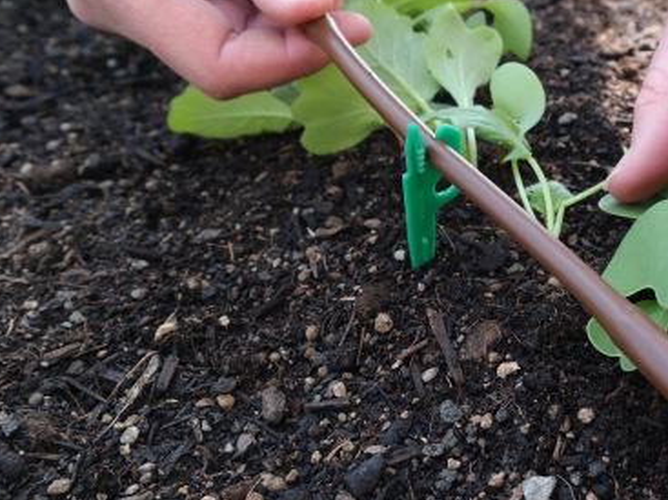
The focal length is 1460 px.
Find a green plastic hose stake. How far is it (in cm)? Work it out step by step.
Position in the image: (425, 191)
Edge pixels: (419, 266), (439, 126)
Apparent span = √((439 − 419)² + (266 − 126)²) = 141 px
Actual span ≈ 3.8 cm
Depth = focal length × actual span ÷ apparent span = 1460 × 3.8 ÷ 141 = 39.3 cm
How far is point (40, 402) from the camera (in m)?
0.39
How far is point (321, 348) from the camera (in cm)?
39.9
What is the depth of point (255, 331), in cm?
40.5
